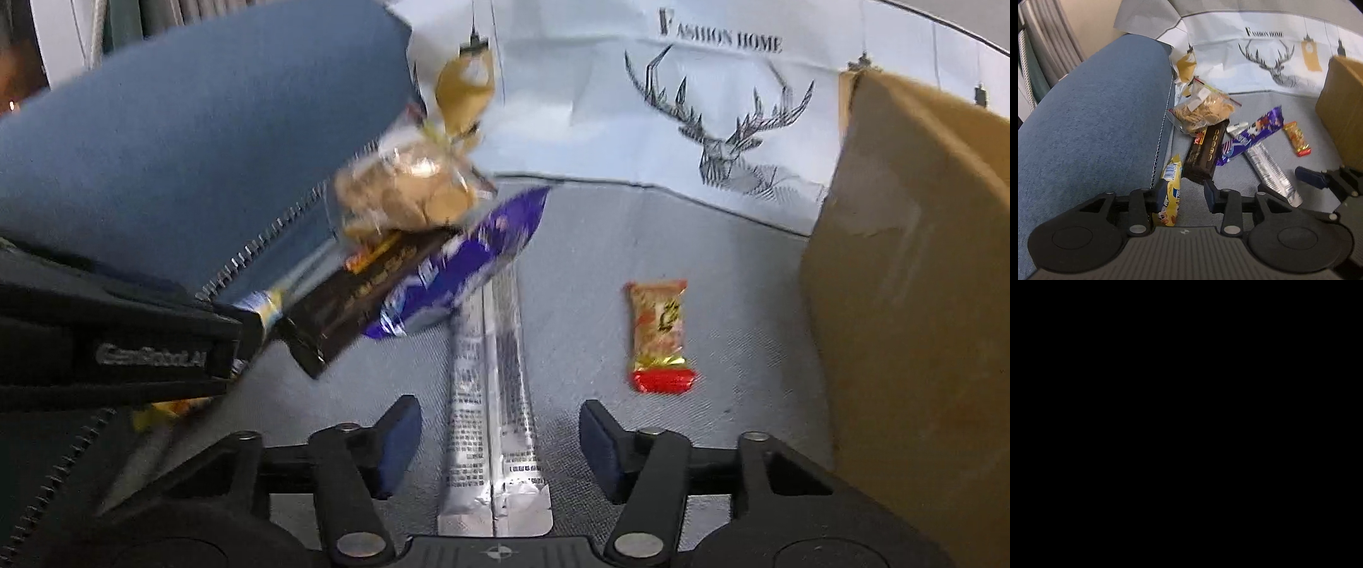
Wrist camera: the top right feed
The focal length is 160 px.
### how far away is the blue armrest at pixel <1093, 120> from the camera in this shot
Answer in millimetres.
Maybe 126 mm.

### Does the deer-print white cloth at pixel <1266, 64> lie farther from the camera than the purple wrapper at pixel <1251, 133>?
yep

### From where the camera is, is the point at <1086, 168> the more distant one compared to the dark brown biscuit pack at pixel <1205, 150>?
nope

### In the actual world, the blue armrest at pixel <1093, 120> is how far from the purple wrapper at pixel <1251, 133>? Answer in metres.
0.181 m or so.

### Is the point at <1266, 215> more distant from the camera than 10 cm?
nope

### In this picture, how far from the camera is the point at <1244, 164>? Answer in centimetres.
Approximately 22.3 cm.

